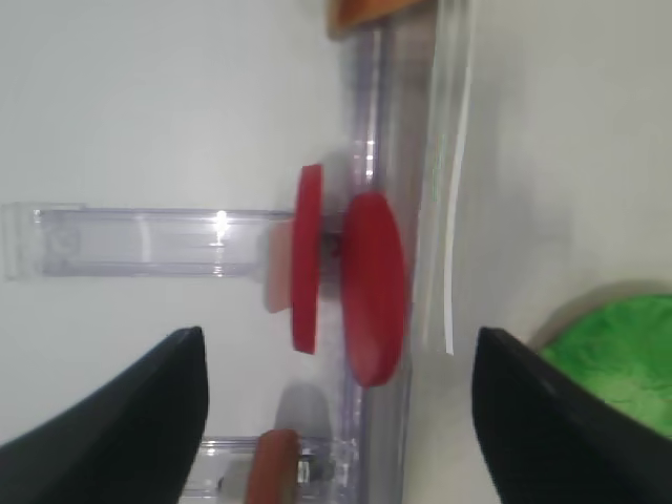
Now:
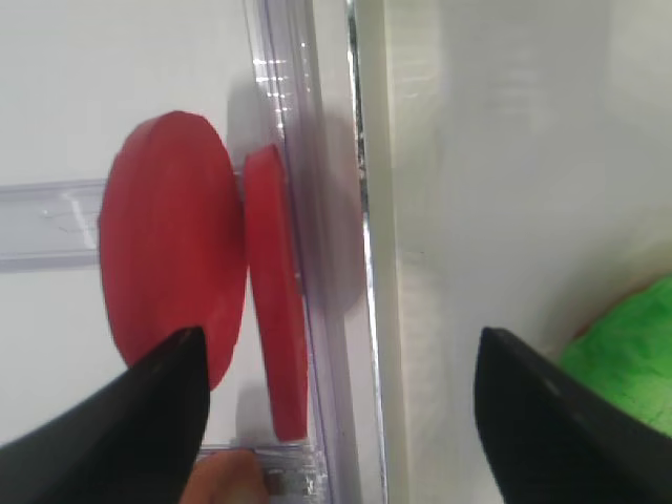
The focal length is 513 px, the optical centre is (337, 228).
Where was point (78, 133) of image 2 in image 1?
[199, 174]
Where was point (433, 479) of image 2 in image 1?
[433, 468]
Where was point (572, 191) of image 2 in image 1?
[545, 243]
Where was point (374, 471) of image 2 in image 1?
[387, 461]
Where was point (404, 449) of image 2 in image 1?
[413, 441]
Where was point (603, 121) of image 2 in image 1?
[566, 198]
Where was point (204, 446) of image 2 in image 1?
[247, 438]
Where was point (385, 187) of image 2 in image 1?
[420, 231]
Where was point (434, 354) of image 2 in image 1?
[443, 360]
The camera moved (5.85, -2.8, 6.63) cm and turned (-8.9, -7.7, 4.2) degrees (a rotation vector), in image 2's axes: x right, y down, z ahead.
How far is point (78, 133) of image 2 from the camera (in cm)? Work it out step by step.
Match in image 1: (199, 174)
Lens distortion: small
Without the rotation = (199, 174) rotated by (8.9, 7.7, -4.2) degrees = (262, 102)
Disparity in x = 262 - 78 = 184 px
Pixels from centre = 262 - 337 = -75 px
Depth = (focal length × move right - pixels from centre × move ahead) / disparity = (513 × 5.85 - (-75) × 6.63) / 184 = (3001.05 - (-497.25)) / 184 = 3498.3 / 184 = 19.0 cm
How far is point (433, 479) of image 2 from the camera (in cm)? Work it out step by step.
Match in image 1: (433, 468)
Lens distortion: small
Without the rotation = (433, 468) rotated by (8.9, 7.7, -4.2) degrees = (513, 374)
Disparity in y = 374 - 479 = -105 px
Pixels from centre = 374 - 228 = 146 px
Depth = (focal length × move down - pixels from centre × move ahead) / disparity = (513 × (-2.8) - 146 × 6.63) / (-105) = (-1436.4 - 967.98) / (-105) = -2404.38 / (-105) = 22.9 cm
